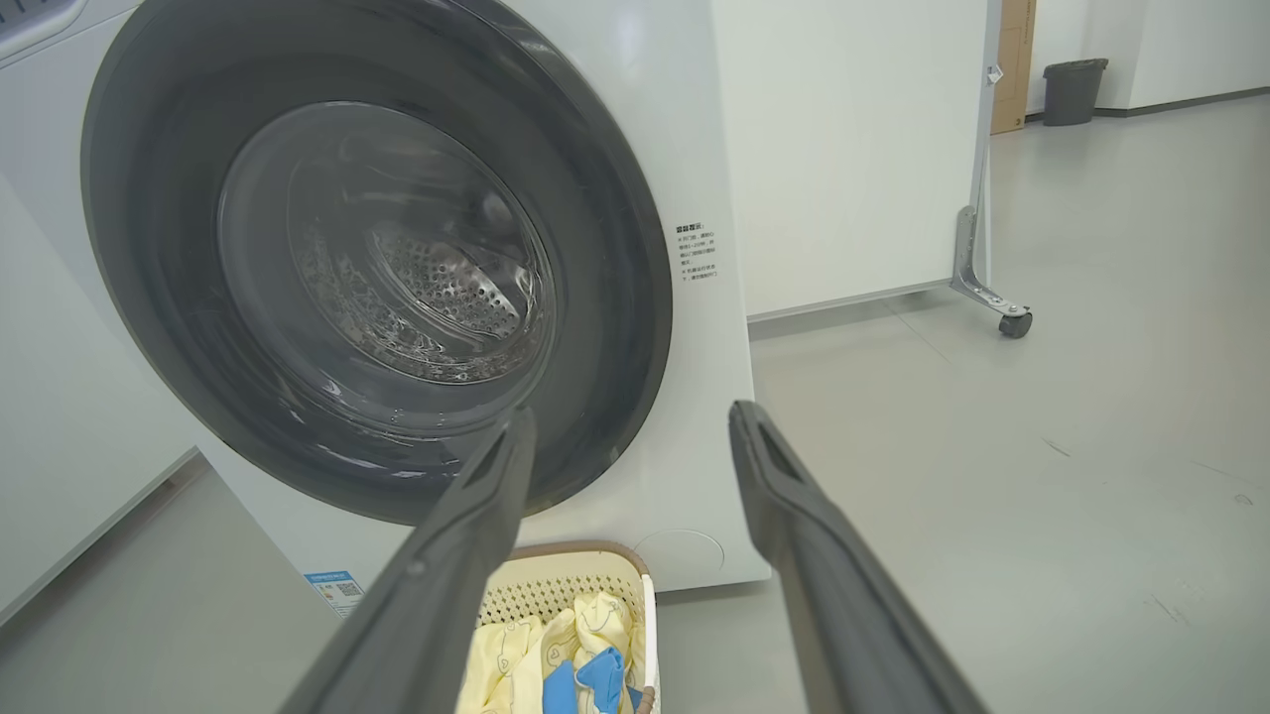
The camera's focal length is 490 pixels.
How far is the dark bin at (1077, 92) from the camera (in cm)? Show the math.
Actual size ≈ 26.1 cm
Opposite edges: (1045, 92), (1097, 92)
Size in pixels = 1097 − 1045 = 52 px
Distance from the camera = focal length × actual size / size in pixels = 490 × 26.1 / 52 = 245.9 cm
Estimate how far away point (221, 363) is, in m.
0.437
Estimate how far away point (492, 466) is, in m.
0.094
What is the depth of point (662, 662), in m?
0.555
